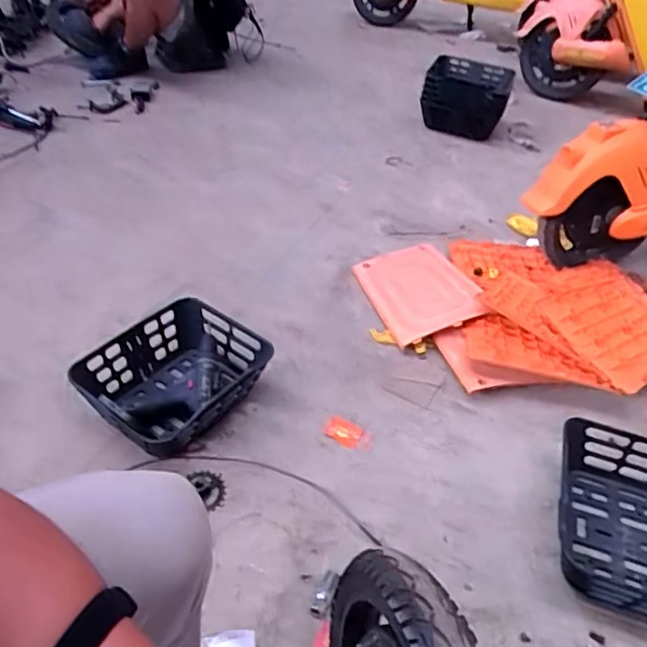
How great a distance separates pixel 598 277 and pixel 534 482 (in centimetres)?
70.2

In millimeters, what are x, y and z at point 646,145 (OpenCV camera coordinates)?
(807, -445, 1453)

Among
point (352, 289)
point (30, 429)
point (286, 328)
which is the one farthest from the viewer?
point (352, 289)

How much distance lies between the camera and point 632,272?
1741 mm

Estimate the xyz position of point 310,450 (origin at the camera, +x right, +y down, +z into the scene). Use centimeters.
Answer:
(-2.4, 24.0, 110.1)

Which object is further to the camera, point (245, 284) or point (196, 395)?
point (245, 284)

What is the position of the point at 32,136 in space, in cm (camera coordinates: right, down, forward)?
(-88.7, -56.9, 177.2)

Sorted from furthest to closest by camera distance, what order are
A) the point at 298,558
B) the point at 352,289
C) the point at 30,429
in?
the point at 352,289 > the point at 30,429 > the point at 298,558

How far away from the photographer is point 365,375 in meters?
1.272

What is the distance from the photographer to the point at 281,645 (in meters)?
0.844

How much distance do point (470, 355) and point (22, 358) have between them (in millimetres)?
957

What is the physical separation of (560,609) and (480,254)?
1.019 meters

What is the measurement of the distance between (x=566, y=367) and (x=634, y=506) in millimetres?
321

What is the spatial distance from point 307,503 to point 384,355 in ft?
1.407

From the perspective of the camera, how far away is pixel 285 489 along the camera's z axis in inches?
40.54

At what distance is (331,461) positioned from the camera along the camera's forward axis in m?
1.083

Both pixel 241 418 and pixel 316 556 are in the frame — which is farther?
pixel 241 418

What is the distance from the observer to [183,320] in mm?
1227

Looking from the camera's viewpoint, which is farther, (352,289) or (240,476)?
(352,289)

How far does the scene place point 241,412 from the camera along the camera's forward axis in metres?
1.151

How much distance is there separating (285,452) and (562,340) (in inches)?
26.66

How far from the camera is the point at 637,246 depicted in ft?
5.506

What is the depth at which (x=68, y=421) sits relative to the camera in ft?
3.686
